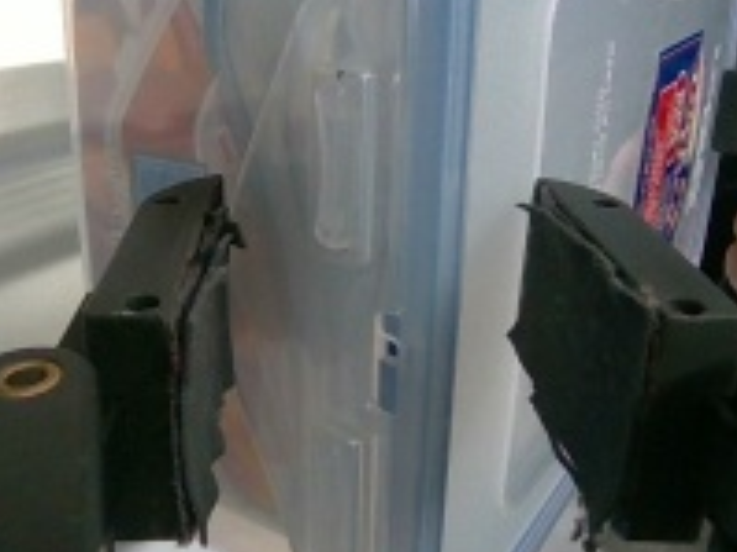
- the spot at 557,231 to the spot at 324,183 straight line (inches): 1
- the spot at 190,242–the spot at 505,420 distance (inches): 3
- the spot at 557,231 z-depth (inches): 4
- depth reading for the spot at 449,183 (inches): 4
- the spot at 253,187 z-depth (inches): 5
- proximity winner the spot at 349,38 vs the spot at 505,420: spot at 349,38
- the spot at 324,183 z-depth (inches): 4
